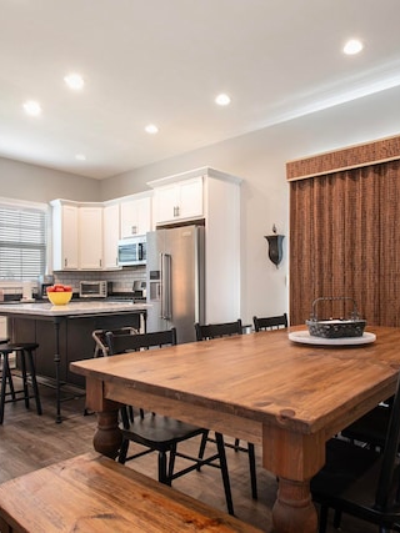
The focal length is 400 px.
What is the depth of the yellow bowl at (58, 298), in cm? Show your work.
Edge pixels: (47, 297), (72, 296)
Real span: about 26.4 cm
Span in pixels = sqrt((72 - 47)^2 + (297 - 296)^2) = 25 px
Distance = focal length * real span / span in pixels = 400 * 26.4 / 25 = 422.4 cm
